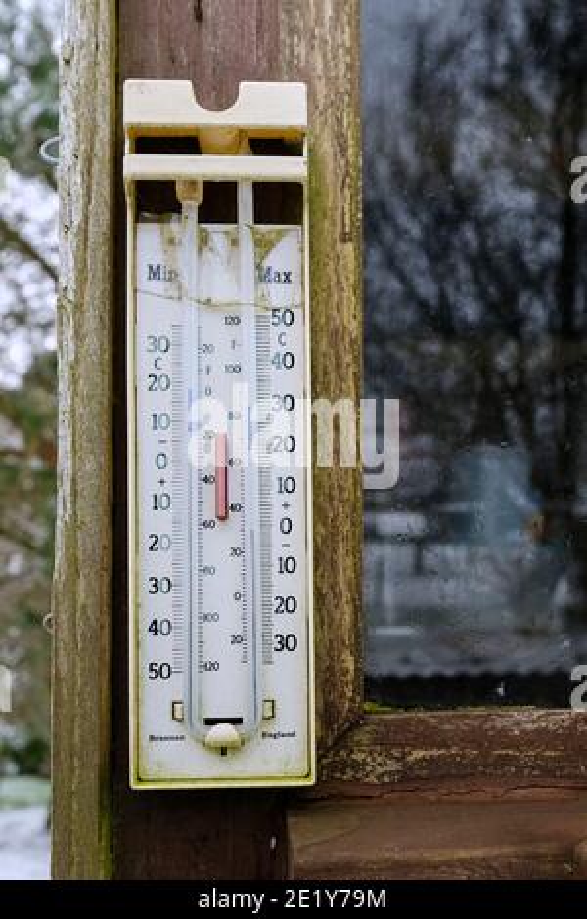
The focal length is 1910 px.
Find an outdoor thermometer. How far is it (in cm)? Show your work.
Location: (218, 438)
Opposite edges: (188, 87), (224, 785)
Apparent span = sqrt((224 - 188)**2 + (785 - 87)**2) = 699 px
True span ~ 22.8 cm
Depth = focal length * true span / apparent span = 1910 * 22.8 / 699 = 62.3 cm
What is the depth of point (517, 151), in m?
0.69
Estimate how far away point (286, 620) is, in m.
0.62
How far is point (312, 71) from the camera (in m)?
0.66
